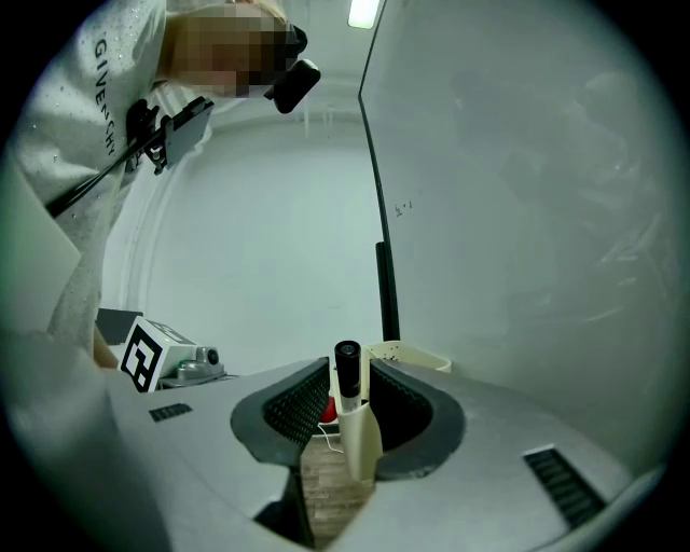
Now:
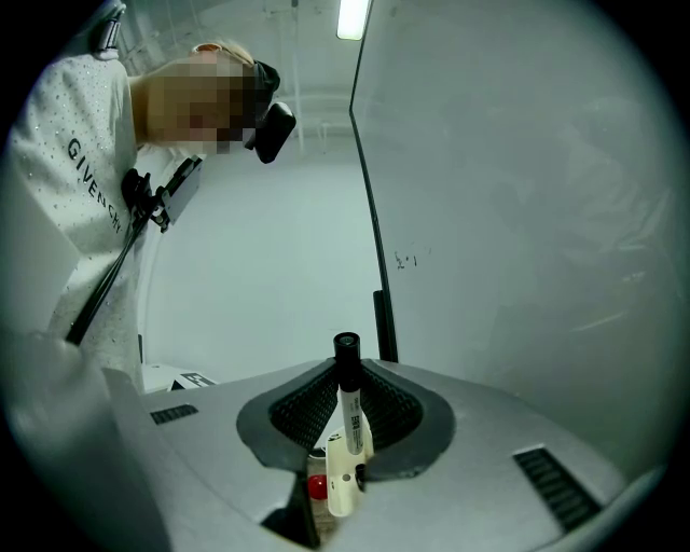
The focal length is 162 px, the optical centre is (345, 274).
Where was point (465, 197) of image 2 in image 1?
[444, 148]
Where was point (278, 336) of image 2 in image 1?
[278, 313]
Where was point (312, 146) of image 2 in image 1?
[317, 130]
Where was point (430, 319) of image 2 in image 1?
[423, 244]
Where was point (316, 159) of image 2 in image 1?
[322, 142]
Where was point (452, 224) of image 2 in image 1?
[436, 168]
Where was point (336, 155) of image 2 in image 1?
[342, 140]
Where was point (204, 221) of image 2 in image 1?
[207, 200]
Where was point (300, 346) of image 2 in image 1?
[298, 323]
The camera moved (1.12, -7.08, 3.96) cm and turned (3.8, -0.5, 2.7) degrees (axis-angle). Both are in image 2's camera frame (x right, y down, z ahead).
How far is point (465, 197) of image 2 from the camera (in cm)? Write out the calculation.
Match in image 1: (444, 148)
Lens distortion: too large to triangulate
Depth by eye ≈ 9.6 cm
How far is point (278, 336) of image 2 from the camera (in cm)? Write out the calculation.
Match in image 1: (278, 313)
Lens distortion: small
Without the rotation = (278, 313) rotated by (-3.8, 0.5, -2.7) degrees = (281, 328)
Disparity in y = 328 - 336 = -8 px, too small to triangulate
Depth by eye ≈ 123.7 cm
